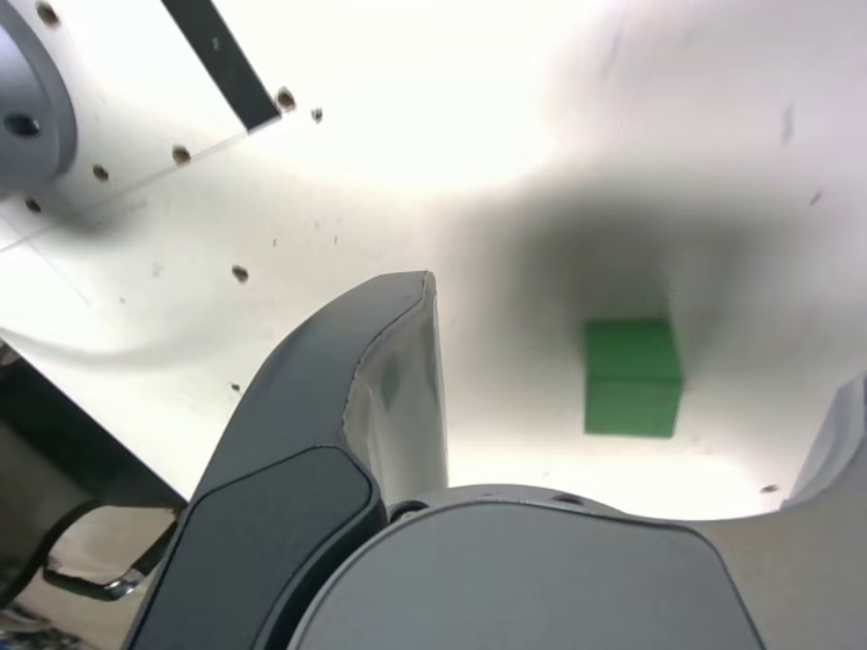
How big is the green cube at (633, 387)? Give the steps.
Physical size ≈ 5.5 cm
Endpoints: (633, 318), (633, 435)
Size in pixels = 435 - 318 = 117 px
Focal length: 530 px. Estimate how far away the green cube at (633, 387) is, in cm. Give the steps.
Depth = focal length · physical size / size in pixels = 530 · 5.5 / 117 = 24.9 cm
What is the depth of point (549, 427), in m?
0.314
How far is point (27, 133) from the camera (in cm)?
23.6
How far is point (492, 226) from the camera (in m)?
0.237
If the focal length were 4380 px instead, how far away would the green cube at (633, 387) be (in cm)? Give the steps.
Depth = focal length · physical size / size in pixels = 4380 · 5.5 / 117 = 205.9 cm
